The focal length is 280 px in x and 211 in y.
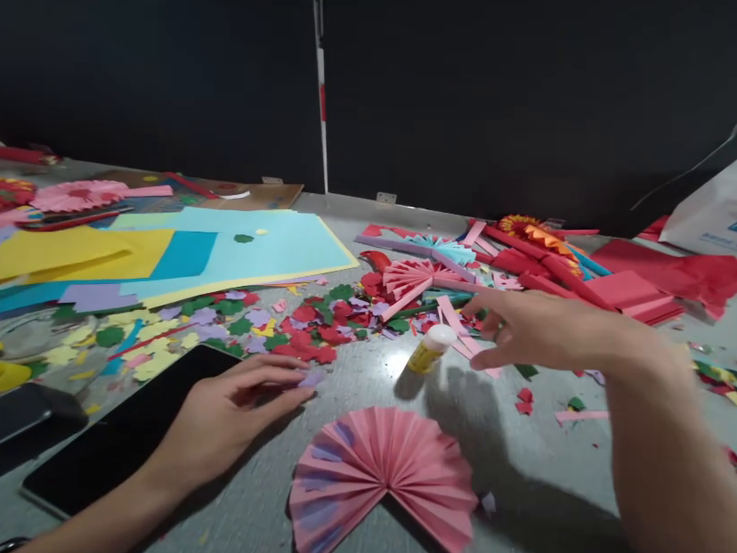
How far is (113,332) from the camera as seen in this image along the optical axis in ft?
1.196

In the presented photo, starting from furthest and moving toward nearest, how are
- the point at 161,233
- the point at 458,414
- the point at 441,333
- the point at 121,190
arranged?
the point at 121,190
the point at 161,233
the point at 458,414
the point at 441,333

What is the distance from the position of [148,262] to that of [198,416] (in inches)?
13.39

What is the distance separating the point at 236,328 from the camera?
1.228 feet

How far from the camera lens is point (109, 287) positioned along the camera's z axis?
0.416m

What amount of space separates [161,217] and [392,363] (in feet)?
1.792

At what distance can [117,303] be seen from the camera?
1.298 feet

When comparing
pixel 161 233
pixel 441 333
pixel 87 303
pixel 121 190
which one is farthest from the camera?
pixel 121 190

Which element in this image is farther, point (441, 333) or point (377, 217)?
point (377, 217)

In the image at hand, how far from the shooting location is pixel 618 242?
2.149 feet

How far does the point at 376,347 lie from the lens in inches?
14.34

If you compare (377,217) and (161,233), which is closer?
(161,233)

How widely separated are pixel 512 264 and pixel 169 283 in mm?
553

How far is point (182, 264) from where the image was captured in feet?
1.475

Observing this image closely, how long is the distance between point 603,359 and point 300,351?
0.299m

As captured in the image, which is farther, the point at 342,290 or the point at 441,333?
the point at 342,290

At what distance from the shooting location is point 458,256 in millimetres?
459

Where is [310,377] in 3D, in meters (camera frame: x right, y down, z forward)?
(-0.055, 0.130, 0.286)

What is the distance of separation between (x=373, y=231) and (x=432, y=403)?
40.9cm

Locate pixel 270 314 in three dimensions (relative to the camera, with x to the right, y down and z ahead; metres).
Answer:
(-0.131, 0.066, 0.396)

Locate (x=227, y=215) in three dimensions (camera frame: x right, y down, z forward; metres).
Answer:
(-0.270, -0.158, 0.561)

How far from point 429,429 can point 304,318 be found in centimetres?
21.7

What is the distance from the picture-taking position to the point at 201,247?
0.480m
